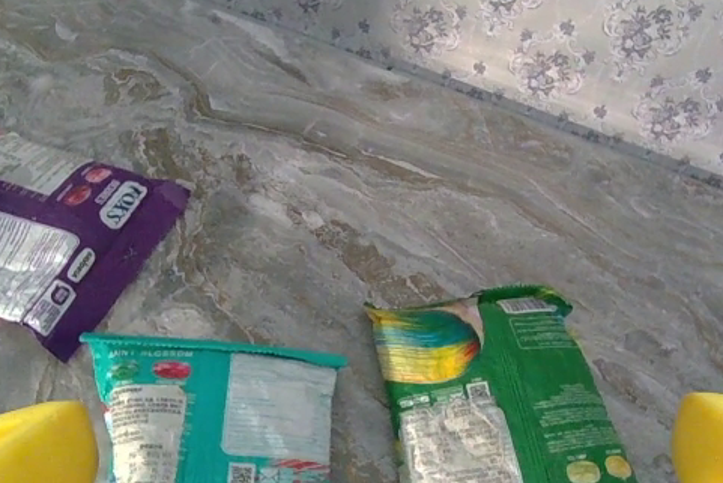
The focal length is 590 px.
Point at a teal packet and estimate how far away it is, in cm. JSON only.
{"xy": [218, 428], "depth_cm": 27.5}
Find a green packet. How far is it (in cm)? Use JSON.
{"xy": [516, 467], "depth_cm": 29.6}
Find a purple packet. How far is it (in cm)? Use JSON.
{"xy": [21, 232], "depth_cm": 33.7}
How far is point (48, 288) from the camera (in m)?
0.319
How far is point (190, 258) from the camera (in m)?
0.378
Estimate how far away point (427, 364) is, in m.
0.326
